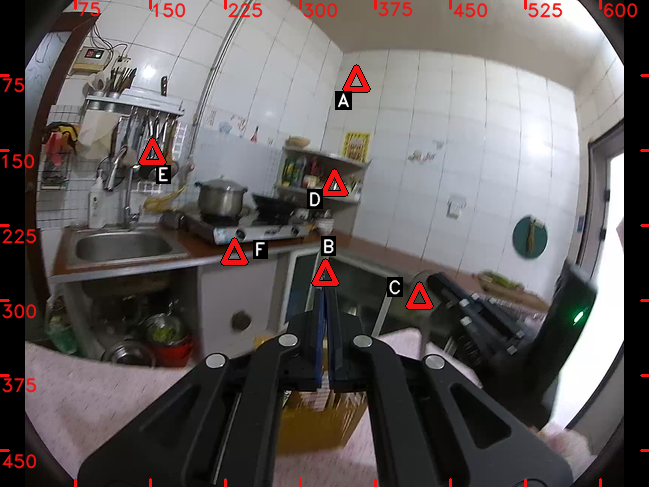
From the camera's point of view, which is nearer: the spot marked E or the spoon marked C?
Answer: the spoon marked C
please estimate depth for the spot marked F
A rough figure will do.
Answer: 1.0 m
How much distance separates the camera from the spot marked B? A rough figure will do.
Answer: 1.6 m
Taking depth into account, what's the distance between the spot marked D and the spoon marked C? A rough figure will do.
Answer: 1.7 m
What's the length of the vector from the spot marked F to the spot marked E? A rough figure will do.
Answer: 0.7 m
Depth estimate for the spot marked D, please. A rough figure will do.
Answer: 1.8 m
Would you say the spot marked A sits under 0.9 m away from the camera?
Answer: no
